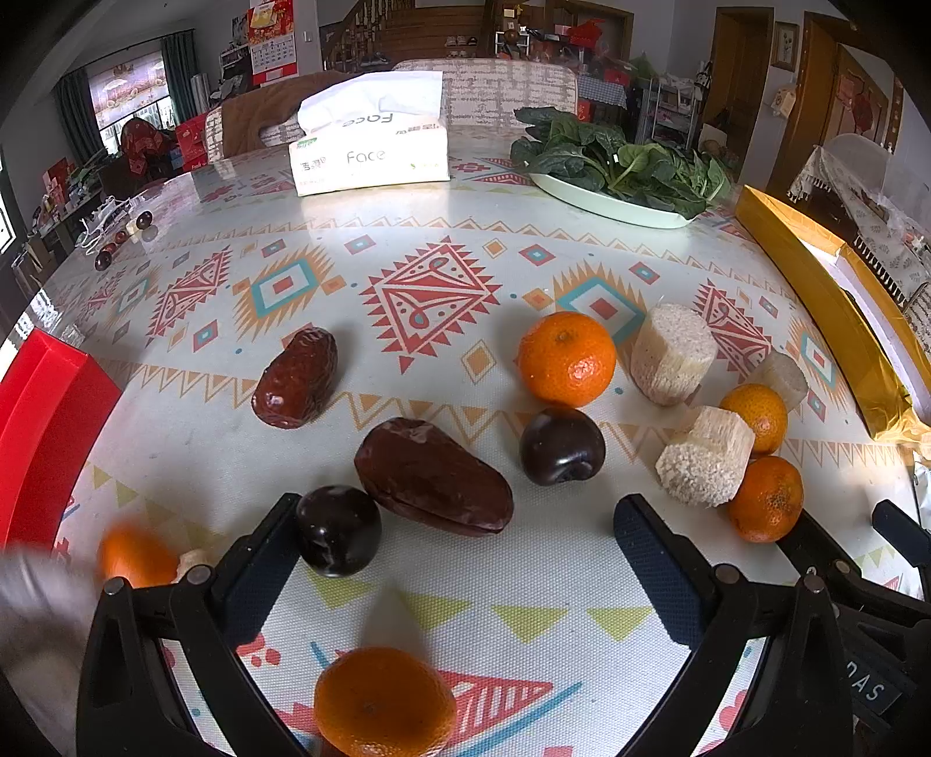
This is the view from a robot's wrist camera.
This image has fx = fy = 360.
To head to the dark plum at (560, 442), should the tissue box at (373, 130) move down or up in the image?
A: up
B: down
B
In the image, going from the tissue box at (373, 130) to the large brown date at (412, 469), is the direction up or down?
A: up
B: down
B
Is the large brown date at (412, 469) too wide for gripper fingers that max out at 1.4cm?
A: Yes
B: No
A
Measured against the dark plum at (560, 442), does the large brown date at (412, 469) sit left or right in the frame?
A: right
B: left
B
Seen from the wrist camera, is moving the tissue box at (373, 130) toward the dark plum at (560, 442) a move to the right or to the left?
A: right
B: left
A
